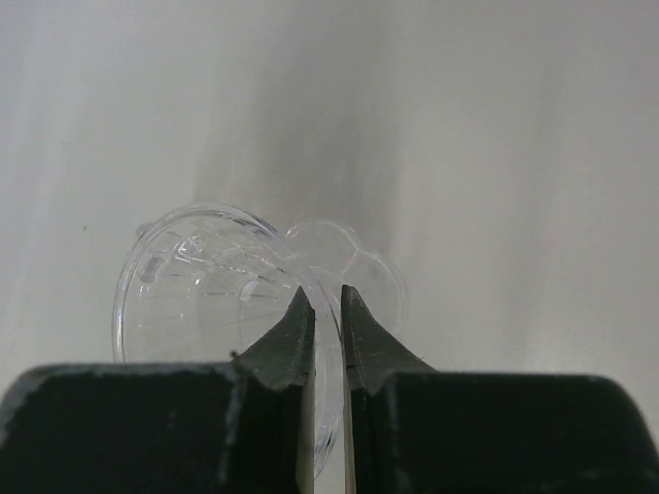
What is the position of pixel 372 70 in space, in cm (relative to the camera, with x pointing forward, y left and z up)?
(24.3, -2.3, 10.8)

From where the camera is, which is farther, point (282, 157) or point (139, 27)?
point (139, 27)

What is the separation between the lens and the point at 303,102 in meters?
0.251

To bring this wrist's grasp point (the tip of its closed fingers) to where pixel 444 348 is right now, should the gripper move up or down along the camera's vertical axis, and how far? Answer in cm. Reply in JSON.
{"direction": "down", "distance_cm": 3.7}

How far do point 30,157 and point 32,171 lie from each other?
0.42 inches

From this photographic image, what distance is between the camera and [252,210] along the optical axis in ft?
0.828

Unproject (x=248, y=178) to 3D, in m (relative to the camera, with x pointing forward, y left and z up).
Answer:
(0.255, 0.054, 0.045)

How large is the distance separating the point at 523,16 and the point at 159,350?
272 millimetres

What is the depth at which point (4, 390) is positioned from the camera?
28.4 cm

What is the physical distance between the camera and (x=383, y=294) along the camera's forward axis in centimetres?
23.0

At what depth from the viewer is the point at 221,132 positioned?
26.2 cm

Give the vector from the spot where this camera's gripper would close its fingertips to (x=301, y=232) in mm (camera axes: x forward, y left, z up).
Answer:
(94, 19, 27)

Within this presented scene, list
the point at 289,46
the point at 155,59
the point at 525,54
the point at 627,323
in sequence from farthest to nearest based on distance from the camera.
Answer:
the point at 155,59
the point at 289,46
the point at 525,54
the point at 627,323

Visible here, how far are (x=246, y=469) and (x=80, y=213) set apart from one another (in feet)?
1.004

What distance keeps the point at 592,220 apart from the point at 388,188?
109 millimetres

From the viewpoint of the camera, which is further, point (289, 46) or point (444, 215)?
point (289, 46)

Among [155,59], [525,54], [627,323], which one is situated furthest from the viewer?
[155,59]

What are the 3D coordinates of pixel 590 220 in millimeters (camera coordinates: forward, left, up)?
(209, -134, 15)

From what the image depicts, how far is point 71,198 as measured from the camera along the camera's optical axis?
0.285 meters

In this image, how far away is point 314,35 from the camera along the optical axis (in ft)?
0.832

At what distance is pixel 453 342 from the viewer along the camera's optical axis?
0.219m

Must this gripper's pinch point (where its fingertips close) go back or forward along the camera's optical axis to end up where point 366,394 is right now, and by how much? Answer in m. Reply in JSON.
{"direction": "back", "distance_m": 0.108}

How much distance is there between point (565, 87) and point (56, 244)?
0.343 m

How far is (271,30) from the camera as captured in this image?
0.856ft

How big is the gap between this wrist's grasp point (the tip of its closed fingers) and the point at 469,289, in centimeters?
10.3

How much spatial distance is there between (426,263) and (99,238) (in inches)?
8.71

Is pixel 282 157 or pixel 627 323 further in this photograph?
pixel 282 157
